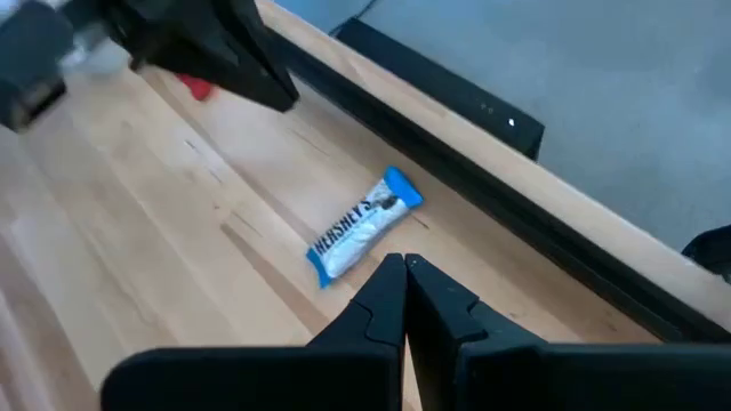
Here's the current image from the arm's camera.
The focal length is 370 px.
<question>the surface at (430, 137) vs the surface at (572, 174), which is further away
Reply in plain English.</question>
<answer>Out of the surface at (430, 137) and the surface at (572, 174), the one further from the camera is the surface at (572, 174).</answer>
<question>Kindly provide the distance between the surface at (452, 115) and the surface at (59, 208). Reply in plain English.</question>
<answer>Measured point to point, the surface at (452, 115) and the surface at (59, 208) are 41.0 centimetres apart.</answer>
<question>Estimate the camera's range to the surface at (14, 90). Reply in plain English.</question>
<answer>Relative to the camera, the surface at (14, 90) sits at a depth of 12.0 centimetres.</answer>
<question>The surface at (59, 208) is how far from the camera? Reply in plain English.</question>
<answer>The surface at (59, 208) is at a depth of 38.5 centimetres.</answer>
